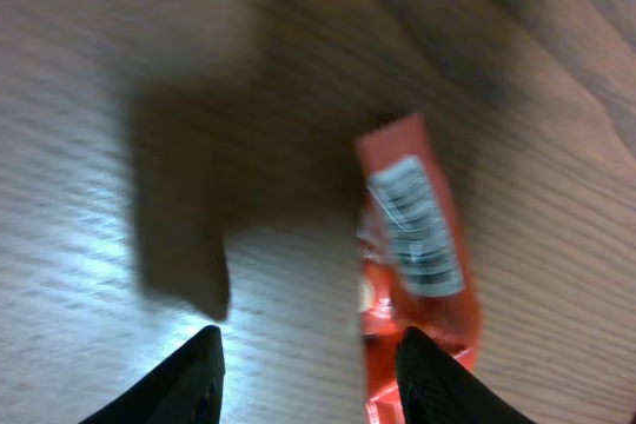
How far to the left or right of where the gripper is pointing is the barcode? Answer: Right by 2.9 centimetres.
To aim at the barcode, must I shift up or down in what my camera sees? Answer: Up.
